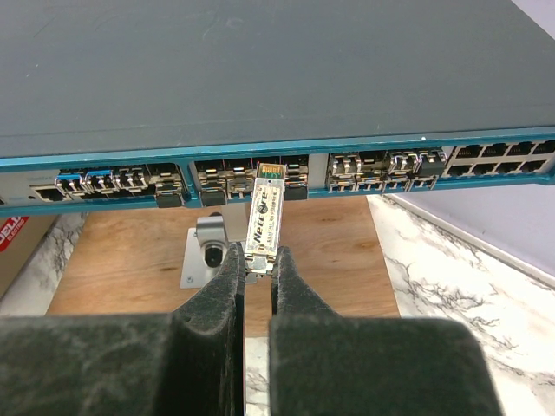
is point x=35, y=43 further away than 0.4 meters from cam No
Please compute the straight-line distance between point x=231, y=237 and point x=428, y=53. Answer in m. 0.289 meters
Compare point x=428, y=53 with point x=521, y=359: which one is closer to the camera? Point x=428, y=53
Report the depth value at point x=168, y=235. Answer in m. 0.500 meters
